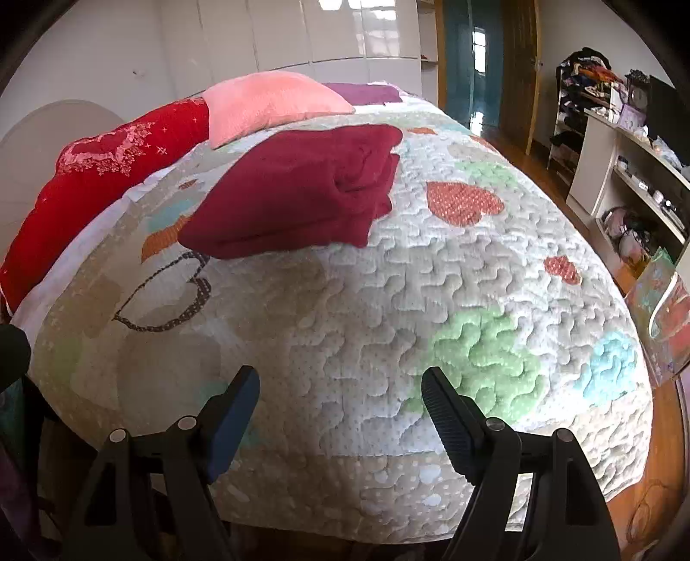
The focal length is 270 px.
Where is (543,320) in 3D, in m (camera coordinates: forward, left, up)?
(0.154, -0.149, -0.017)

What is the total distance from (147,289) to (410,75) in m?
2.27

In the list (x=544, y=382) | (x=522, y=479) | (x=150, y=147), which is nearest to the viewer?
(x=522, y=479)

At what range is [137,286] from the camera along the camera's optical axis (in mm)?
228

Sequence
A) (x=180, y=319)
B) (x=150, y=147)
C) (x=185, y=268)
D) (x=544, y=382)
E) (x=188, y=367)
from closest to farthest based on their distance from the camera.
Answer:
(x=544, y=382) < (x=188, y=367) < (x=180, y=319) < (x=185, y=268) < (x=150, y=147)

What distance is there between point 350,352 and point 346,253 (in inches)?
3.57

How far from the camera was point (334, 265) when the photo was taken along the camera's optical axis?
8.27 inches

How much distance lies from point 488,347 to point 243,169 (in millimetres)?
257

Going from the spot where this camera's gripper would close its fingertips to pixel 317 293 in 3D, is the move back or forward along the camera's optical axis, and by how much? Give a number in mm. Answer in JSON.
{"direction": "forward", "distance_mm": 64}

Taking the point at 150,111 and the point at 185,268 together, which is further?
the point at 150,111

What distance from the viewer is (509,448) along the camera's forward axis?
5.7 cm

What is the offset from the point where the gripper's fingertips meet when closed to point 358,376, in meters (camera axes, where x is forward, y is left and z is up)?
(0.021, -0.009, -0.010)

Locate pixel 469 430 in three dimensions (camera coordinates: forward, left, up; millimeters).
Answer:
(69, -41, -42)

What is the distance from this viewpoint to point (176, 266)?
0.24 meters

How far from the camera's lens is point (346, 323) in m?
0.17

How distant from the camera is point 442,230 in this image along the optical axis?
22.8 centimetres

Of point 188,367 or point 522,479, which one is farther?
point 188,367

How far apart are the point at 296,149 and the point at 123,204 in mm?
460

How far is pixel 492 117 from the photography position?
7.214 ft

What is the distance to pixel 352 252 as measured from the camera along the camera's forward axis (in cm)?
21.8

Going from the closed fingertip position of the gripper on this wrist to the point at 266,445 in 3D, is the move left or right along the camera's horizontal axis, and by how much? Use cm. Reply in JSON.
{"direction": "left", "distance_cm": 4.3}

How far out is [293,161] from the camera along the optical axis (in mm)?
209

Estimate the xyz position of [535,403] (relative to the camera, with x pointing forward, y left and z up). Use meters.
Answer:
(0.122, -0.121, -0.066)

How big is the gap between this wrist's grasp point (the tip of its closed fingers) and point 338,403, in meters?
0.03

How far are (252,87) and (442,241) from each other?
27.66 inches

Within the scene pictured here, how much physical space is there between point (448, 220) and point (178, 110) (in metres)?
0.88

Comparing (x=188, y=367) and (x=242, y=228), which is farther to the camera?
(x=242, y=228)
